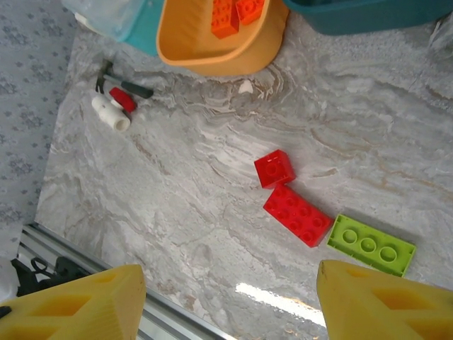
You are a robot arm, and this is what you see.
- Suppose a caption reads 'the red lego at pixel <290, 209> appears on the right side of the lime green lego at pixel <389, 254>'. Is the caption in error?
A) no
B) yes
- B
- If the lime green lego at pixel <389, 254> is tapped gently on its left side as the camera sees it, so it shifts a bit, are the red lego at pixel <290, 209> and the lime green lego at pixel <389, 254> closer together or further apart afterwards?
A) closer together
B) further apart
- B
